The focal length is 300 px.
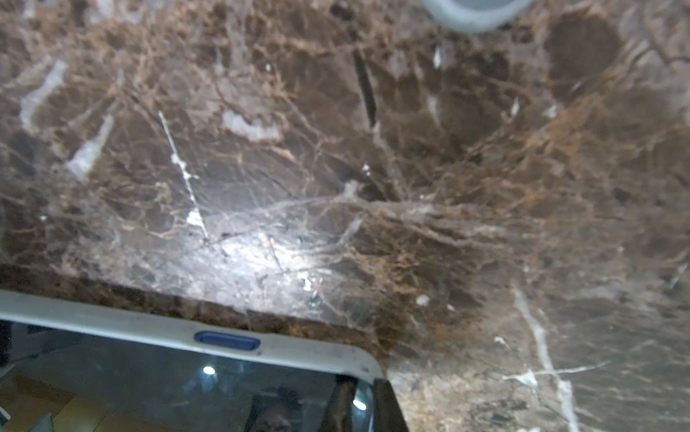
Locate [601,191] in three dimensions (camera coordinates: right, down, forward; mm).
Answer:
(67, -6, 73)

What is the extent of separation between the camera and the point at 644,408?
9.1 centimetres

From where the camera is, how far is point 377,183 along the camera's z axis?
81 millimetres

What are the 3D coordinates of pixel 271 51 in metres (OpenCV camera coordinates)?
(-0.018, -0.037, 0.074)

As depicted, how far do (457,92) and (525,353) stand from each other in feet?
0.260

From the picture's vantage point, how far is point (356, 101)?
0.075 meters

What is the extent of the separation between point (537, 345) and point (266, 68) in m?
0.110

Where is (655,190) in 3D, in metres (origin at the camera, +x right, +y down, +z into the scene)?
(0.080, -0.006, 0.071)

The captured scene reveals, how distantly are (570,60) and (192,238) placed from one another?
0.110 meters

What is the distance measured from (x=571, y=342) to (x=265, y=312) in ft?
0.326

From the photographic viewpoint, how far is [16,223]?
102mm

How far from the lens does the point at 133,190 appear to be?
0.302 feet

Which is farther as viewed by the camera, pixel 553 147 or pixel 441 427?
pixel 441 427

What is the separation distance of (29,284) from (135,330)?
4.8cm

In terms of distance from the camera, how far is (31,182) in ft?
0.315

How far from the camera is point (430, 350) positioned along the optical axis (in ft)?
0.313

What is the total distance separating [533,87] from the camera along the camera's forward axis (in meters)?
0.068

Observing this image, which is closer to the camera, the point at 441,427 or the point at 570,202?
the point at 570,202

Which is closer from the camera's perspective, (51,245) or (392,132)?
(392,132)

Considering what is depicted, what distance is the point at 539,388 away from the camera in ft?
0.310

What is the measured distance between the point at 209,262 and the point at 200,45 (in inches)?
2.25
